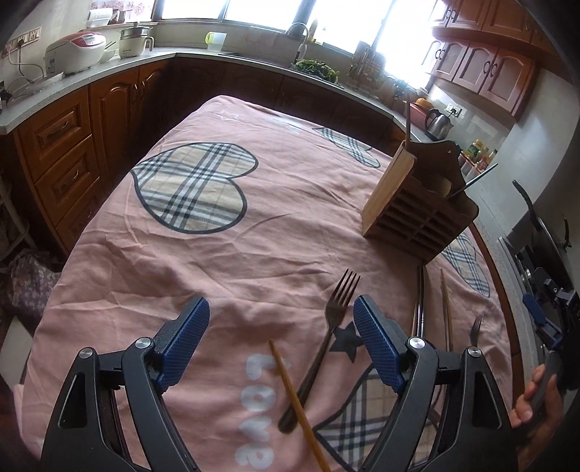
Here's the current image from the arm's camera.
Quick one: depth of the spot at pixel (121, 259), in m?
0.177m

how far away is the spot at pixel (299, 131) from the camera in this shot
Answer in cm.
48.8cm

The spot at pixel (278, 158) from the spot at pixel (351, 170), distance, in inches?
6.5in

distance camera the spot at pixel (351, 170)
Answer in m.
0.436m

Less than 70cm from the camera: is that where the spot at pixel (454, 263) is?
yes

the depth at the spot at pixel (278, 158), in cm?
37.4cm

